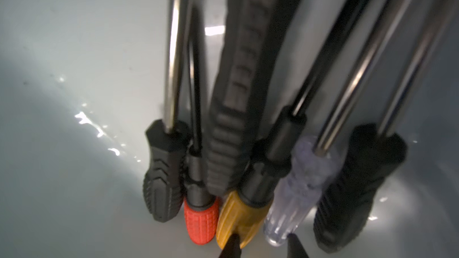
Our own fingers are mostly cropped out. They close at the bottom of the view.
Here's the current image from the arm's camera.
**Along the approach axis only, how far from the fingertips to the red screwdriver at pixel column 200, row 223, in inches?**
Approximately 0.7 in

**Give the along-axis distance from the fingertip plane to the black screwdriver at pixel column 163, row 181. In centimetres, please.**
Approximately 1.2 cm

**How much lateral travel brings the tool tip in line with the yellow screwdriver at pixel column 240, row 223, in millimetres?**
14 mm left

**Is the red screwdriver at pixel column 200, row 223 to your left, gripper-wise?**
Yes

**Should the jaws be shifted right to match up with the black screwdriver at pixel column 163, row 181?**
No

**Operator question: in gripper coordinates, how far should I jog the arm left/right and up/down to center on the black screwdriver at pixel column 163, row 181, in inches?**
2.0 in left / 1.3 in up

